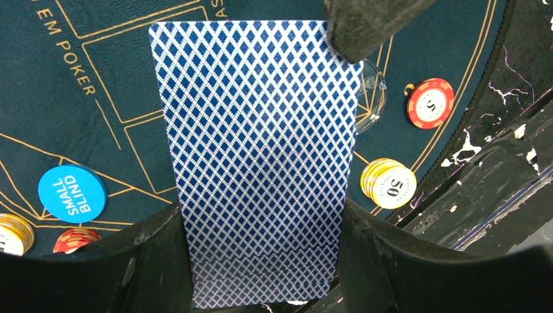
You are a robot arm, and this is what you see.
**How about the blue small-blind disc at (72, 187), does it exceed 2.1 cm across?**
yep

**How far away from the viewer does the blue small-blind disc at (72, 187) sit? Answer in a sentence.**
In camera coordinates, the blue small-blind disc at (72, 187) has a depth of 22.0 cm.

